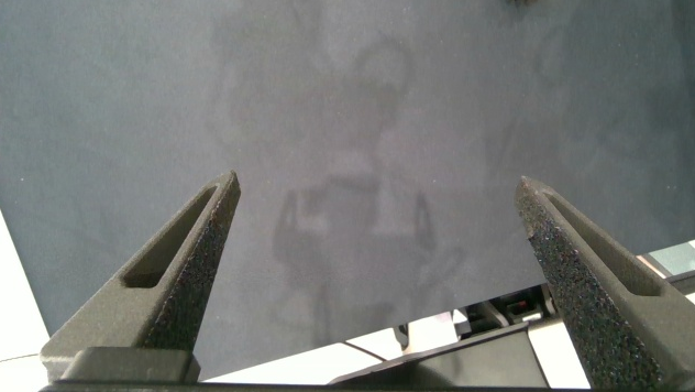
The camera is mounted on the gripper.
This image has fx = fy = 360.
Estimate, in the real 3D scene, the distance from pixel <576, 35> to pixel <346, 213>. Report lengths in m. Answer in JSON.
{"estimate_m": 0.241}
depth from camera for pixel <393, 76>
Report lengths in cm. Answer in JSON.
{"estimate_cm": 29.1}
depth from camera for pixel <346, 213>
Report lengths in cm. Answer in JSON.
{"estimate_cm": 29.9}
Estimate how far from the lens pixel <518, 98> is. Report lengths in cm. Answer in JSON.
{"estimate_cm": 29.6}
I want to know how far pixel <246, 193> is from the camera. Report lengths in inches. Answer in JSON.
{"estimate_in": 11.6}
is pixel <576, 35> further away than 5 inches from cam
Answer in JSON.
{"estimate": true}
